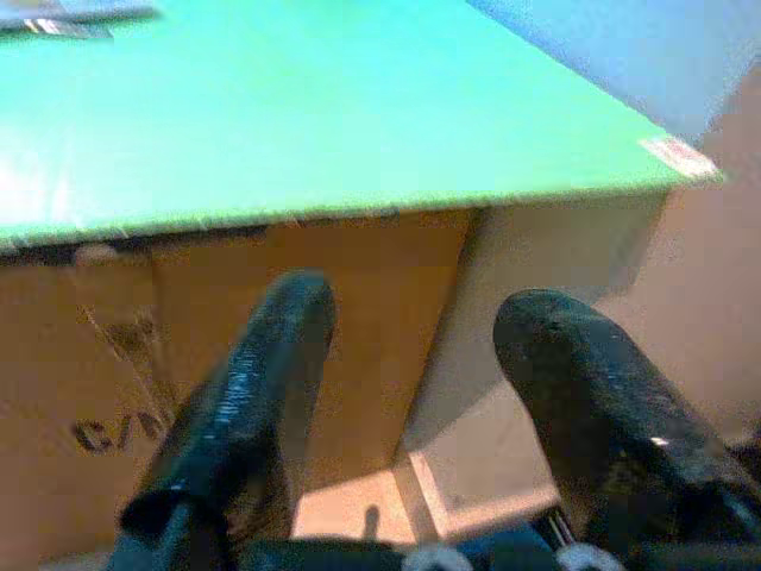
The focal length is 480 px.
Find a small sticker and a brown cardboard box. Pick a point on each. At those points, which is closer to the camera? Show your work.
Small sticker: pixel (691, 163), depth ≈ 23.6 cm
Brown cardboard box: pixel (109, 339), depth ≈ 34.7 cm
Depths: 23.6 < 34.7
Answer: small sticker
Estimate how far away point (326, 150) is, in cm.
19.2
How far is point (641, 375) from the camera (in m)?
0.066
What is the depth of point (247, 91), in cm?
22.0
